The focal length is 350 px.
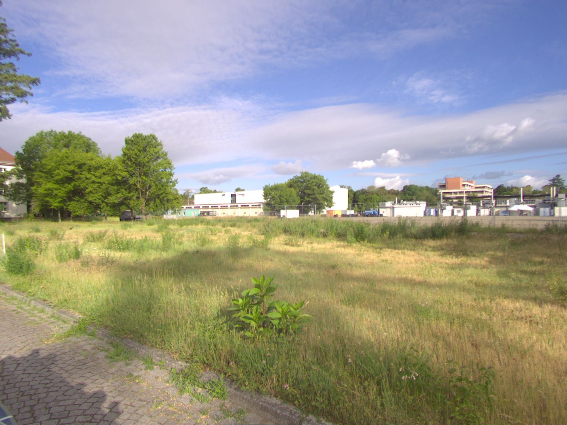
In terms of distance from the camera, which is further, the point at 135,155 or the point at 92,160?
the point at 92,160

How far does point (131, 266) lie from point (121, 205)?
38864mm

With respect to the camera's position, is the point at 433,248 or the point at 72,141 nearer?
the point at 433,248

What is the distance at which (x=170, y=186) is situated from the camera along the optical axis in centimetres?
4671

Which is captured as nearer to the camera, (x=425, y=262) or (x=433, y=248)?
(x=425, y=262)

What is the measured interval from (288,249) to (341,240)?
3.36 meters

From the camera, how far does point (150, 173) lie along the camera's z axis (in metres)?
42.5

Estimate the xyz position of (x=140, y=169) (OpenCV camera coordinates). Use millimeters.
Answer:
(-17979, -5215, 43075)

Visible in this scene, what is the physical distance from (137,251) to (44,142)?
68.7 metres

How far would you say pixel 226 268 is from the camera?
9215 mm

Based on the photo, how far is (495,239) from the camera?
44.4 feet

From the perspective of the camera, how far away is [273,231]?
65.3 feet

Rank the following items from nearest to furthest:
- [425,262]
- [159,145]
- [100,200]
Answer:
[425,262] → [159,145] → [100,200]

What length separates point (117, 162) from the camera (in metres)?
46.2

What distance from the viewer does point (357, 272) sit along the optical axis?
876 cm

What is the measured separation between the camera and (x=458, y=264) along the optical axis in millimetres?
9769

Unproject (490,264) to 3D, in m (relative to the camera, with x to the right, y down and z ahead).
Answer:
(5.44, 1.34, 9.77)

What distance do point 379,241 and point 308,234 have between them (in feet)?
11.0

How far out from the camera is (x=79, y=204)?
2047 inches

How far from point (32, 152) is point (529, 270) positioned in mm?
78252

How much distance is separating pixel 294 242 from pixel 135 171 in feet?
117

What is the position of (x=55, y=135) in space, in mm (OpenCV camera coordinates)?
(-44686, -14736, 66111)

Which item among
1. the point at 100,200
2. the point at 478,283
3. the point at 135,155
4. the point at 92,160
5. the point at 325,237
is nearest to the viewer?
the point at 478,283
